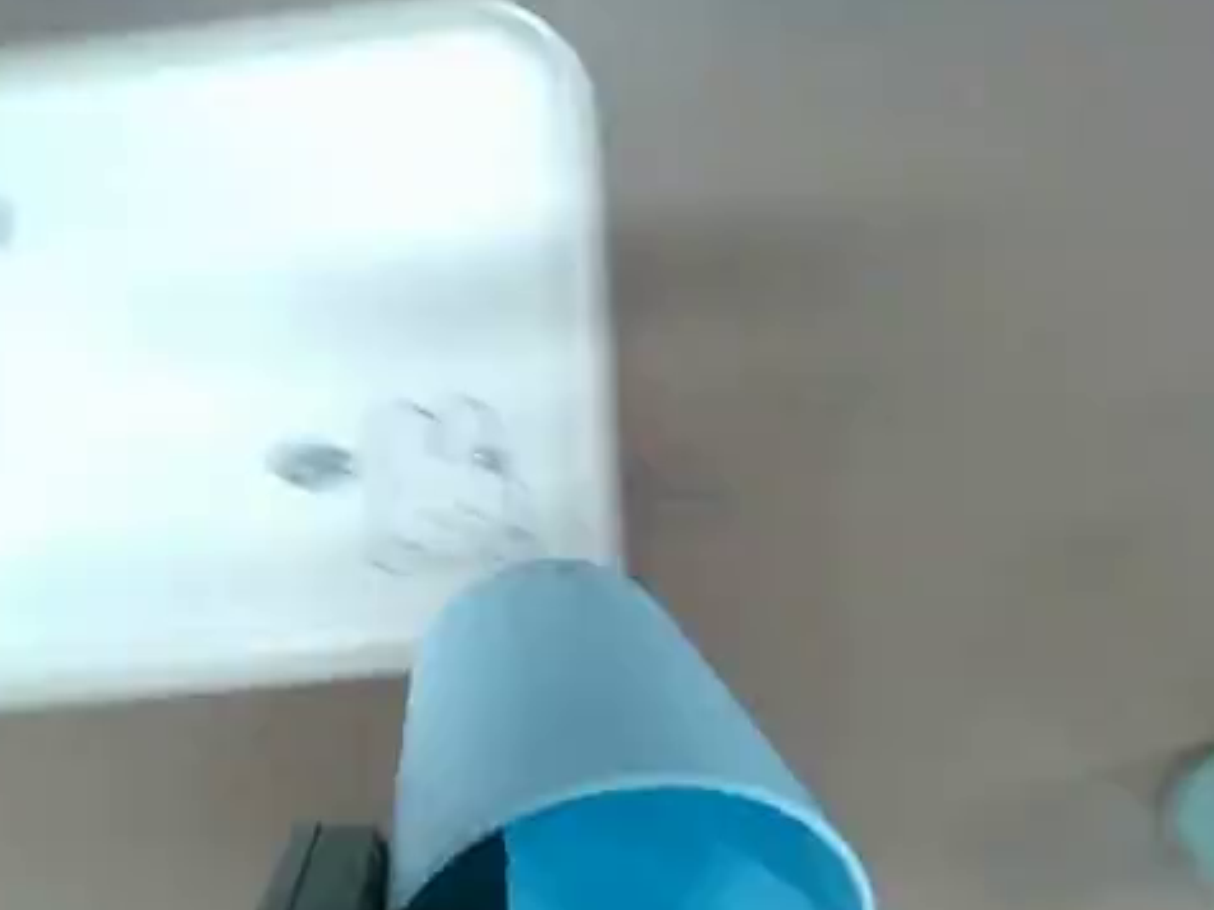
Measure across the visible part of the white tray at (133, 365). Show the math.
True size ≈ 22.7 cm
Edges: (100, 41), (179, 686)
Size in the image = √((179 - 100)² + (686 - 41)²) = 650 px
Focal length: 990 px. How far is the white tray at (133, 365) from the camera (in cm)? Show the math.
Depth = focal length · true size / size in the image = 990 · 22.7 / 650 = 34.6 cm
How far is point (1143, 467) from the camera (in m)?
0.35
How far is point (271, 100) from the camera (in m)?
0.30
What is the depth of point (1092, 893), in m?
0.43
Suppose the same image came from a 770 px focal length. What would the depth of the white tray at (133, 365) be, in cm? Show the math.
Depth = focal length · true size / size in the image = 770 · 22.7 / 650 = 26.9 cm
